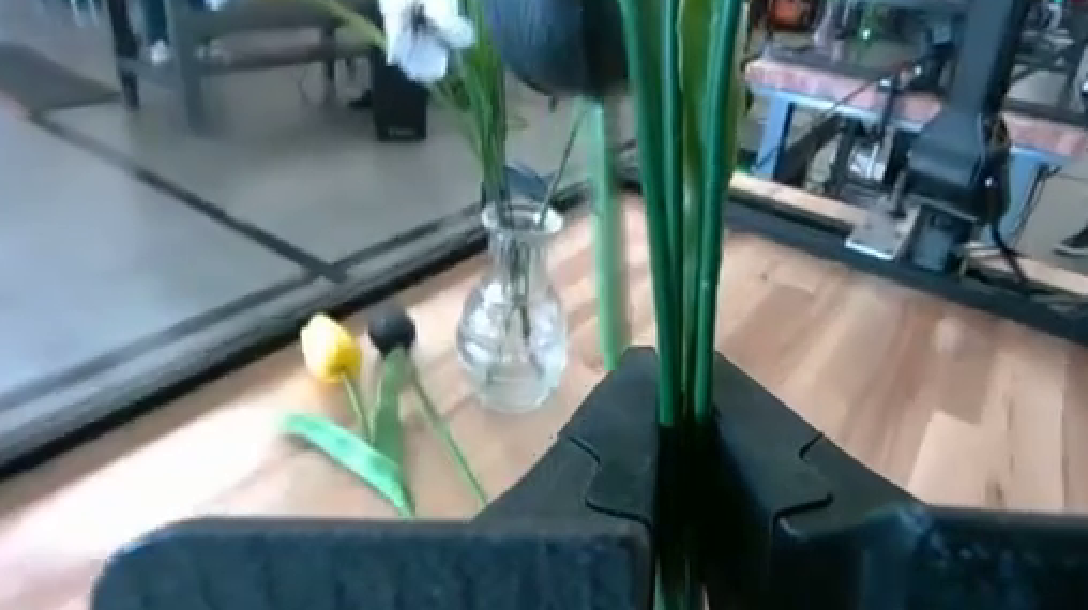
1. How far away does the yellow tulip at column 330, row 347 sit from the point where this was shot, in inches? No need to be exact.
18
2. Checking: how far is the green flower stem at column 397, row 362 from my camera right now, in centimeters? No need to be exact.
48
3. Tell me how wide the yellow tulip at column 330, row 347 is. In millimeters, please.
35
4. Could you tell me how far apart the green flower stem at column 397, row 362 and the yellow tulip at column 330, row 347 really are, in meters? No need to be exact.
0.05
